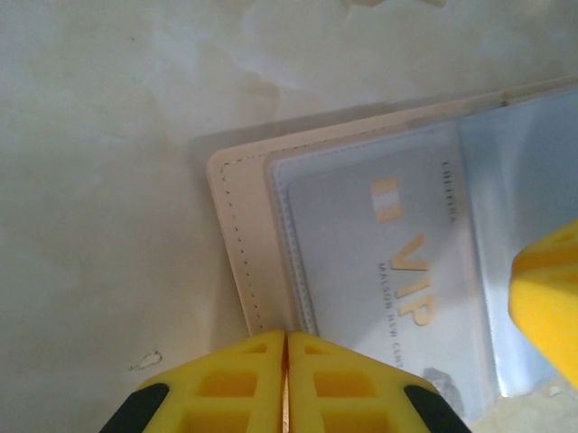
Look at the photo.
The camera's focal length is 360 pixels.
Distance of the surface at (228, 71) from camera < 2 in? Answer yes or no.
No
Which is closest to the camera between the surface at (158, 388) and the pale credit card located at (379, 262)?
surface at (158, 388)
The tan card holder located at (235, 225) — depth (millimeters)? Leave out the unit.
89
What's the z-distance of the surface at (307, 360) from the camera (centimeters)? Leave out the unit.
7.4
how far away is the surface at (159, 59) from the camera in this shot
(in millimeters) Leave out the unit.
84
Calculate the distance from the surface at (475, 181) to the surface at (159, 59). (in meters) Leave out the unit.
0.098
